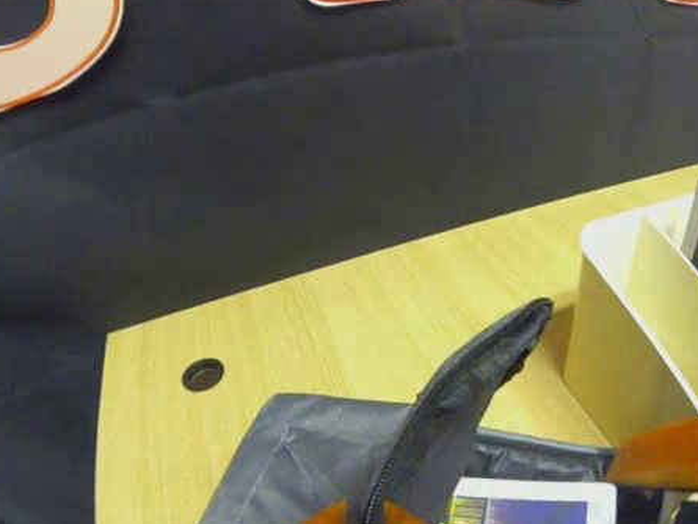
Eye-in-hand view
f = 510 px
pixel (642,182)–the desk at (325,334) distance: 26 inches
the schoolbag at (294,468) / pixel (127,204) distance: 14 inches
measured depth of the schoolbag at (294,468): 15 inches
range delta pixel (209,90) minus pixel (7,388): -4 inches
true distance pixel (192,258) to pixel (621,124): 28 inches
